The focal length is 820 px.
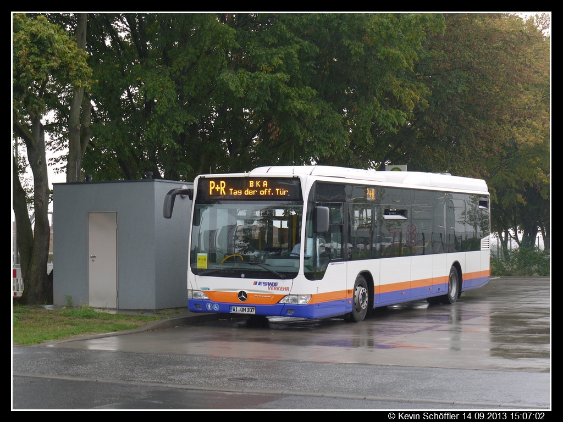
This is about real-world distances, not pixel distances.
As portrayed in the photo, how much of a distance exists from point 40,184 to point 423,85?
507 inches

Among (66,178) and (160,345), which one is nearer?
(160,345)

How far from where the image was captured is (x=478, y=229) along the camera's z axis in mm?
23219

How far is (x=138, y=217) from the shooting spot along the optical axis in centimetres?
1808

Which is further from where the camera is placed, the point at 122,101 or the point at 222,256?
the point at 122,101

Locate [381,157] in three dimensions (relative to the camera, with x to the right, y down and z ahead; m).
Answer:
(3.67, -1.97, 30.31)

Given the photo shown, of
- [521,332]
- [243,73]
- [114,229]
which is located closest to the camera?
[521,332]

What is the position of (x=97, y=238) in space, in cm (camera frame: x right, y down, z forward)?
(-418, 62, 1867)

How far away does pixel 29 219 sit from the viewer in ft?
71.1

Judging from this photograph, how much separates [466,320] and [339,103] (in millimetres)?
10349

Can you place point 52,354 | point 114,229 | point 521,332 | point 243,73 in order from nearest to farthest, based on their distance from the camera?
point 52,354
point 521,332
point 114,229
point 243,73

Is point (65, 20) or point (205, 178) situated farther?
point (65, 20)

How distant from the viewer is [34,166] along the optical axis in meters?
20.2

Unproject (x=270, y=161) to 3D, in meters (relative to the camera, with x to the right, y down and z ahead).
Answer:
(-0.34, -1.60, 26.50)

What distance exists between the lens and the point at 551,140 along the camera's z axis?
8516 mm

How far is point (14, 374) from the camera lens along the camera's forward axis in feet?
33.8

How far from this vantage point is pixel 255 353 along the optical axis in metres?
12.4

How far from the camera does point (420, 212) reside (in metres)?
19.7

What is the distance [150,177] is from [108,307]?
3.06m

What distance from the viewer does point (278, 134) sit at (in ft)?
85.5

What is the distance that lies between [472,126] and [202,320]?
634 inches

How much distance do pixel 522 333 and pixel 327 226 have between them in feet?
13.1

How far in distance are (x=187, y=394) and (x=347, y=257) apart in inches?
310
